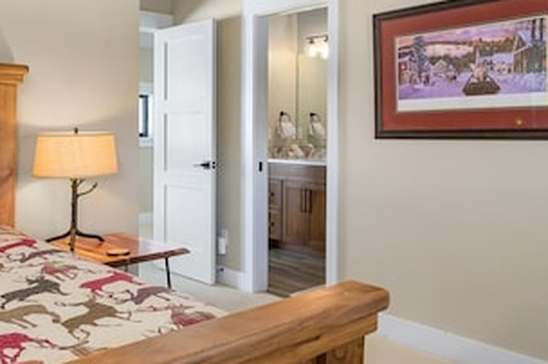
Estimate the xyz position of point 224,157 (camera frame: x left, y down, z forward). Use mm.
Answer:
(384, -196, 4408)

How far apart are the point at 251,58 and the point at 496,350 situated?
2.43 metres

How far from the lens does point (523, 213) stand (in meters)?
2.74

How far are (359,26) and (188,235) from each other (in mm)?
2145

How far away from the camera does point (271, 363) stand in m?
0.95

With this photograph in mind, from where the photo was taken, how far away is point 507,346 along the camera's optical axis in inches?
112

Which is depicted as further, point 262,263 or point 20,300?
point 262,263

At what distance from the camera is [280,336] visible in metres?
0.93

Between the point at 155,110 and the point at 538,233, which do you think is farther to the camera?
the point at 155,110

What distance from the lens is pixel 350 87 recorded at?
136 inches

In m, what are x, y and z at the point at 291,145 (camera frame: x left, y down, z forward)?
(-0.17, -0.39, 5.93)

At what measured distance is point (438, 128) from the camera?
301 cm

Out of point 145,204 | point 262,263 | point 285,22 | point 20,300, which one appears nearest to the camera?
point 20,300

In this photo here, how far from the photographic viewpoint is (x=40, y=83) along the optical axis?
2.88 metres

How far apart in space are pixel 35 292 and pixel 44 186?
1580 millimetres

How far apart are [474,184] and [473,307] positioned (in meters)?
0.62

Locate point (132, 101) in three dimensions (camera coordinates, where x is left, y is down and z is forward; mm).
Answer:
(820, -469, 3281)

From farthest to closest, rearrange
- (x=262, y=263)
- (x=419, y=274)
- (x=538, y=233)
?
(x=262, y=263) > (x=419, y=274) > (x=538, y=233)

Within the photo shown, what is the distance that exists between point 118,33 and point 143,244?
46.7 inches

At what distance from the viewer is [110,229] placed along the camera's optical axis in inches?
127

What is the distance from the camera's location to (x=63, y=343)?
1.14m

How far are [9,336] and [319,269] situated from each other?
3832 millimetres
